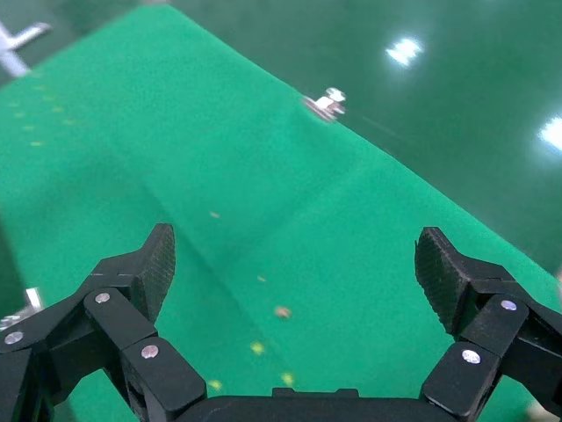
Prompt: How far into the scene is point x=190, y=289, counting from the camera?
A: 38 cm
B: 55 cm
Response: B

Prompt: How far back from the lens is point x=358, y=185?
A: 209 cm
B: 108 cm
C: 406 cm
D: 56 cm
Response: D

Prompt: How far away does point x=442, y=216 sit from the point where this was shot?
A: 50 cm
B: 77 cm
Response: A

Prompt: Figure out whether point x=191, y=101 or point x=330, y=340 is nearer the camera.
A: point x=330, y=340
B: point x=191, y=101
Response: A

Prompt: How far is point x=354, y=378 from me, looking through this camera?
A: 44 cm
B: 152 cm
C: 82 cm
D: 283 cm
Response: A

